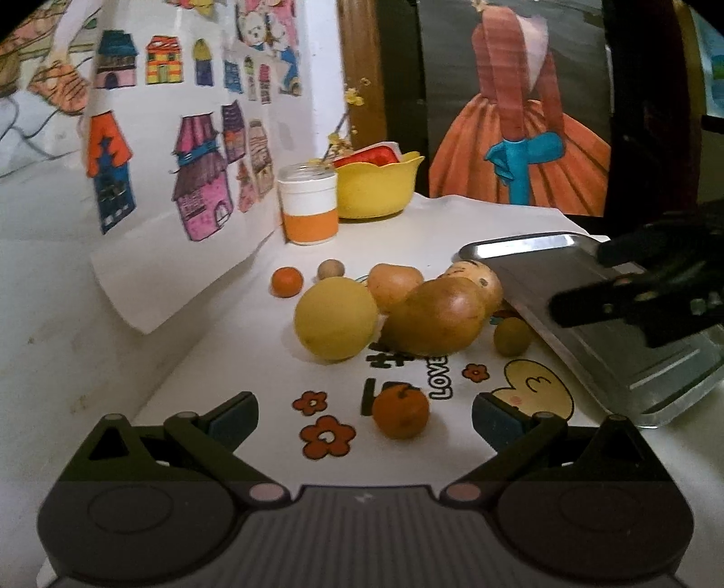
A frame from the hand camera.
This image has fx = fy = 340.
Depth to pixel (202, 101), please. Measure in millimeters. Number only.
224

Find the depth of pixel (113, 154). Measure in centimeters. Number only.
15.5

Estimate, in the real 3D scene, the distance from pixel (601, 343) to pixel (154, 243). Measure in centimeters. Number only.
35.2

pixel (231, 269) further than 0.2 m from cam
Yep.

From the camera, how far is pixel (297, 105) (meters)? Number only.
0.499

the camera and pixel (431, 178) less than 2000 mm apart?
Yep.

